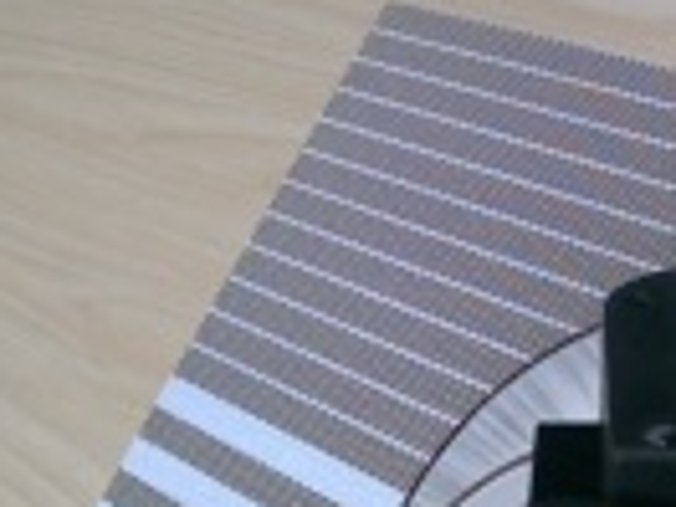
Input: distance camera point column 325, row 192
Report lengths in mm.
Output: About 388mm from the camera.
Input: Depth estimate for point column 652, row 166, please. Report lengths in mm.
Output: Its depth is about 324mm.
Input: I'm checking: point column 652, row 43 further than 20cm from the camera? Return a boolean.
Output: true
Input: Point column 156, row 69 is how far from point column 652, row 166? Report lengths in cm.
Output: 21.6cm or so.
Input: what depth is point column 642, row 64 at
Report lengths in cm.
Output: Approximately 34.1cm.
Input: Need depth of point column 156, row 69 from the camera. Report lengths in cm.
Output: I'd say 46.0cm.
